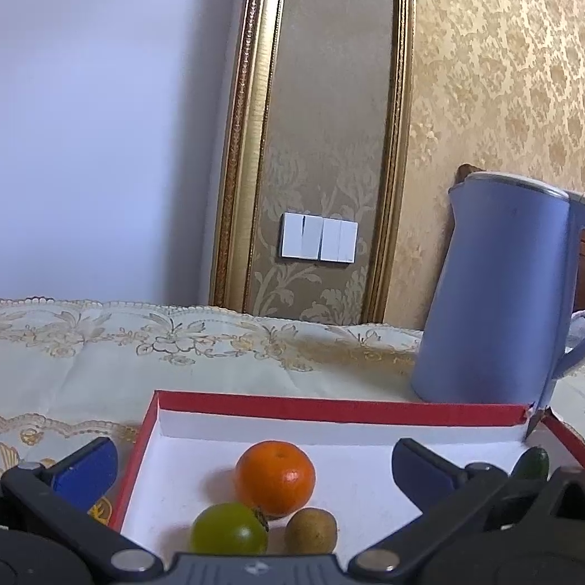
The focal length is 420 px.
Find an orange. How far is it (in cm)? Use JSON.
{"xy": [272, 476], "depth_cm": 20.9}
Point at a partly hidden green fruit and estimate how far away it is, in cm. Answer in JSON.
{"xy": [232, 529], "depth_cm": 16.9}
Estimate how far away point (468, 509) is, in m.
0.07
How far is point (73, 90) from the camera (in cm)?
67.6
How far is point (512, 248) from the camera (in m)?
0.31
